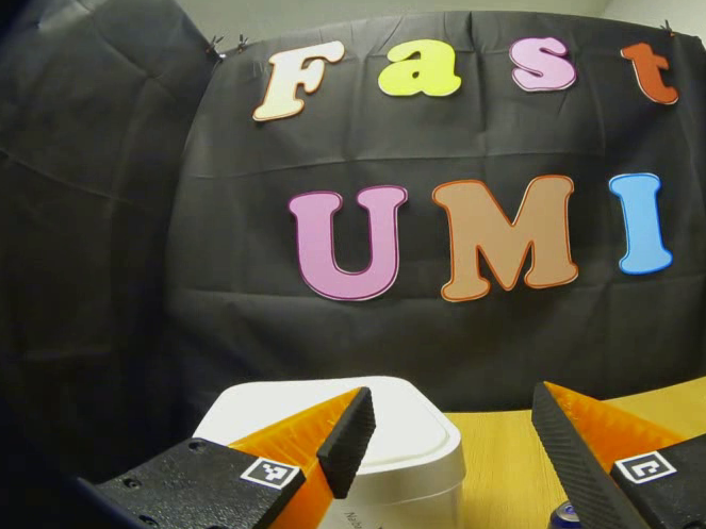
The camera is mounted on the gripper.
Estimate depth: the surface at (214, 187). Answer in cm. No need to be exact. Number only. 90
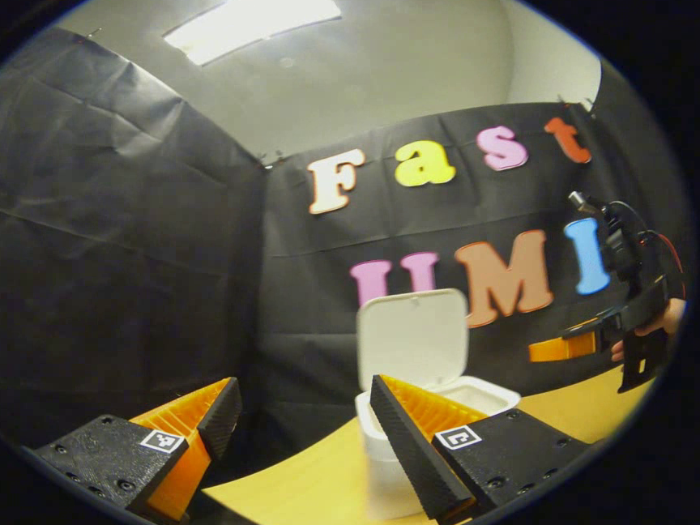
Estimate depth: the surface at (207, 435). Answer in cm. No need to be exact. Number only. 7
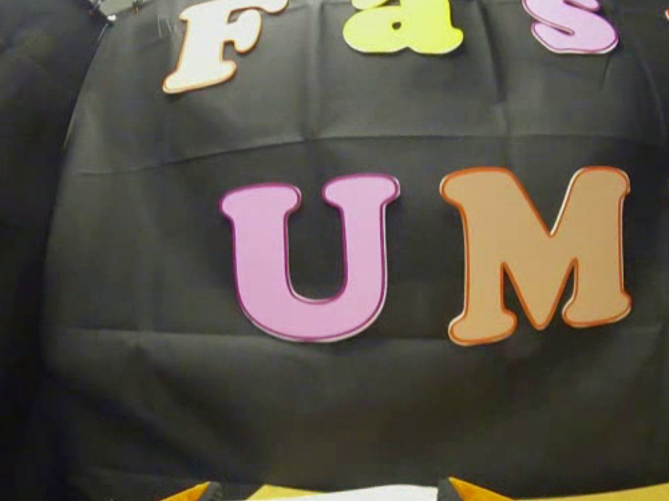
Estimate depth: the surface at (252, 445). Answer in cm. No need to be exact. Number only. 69
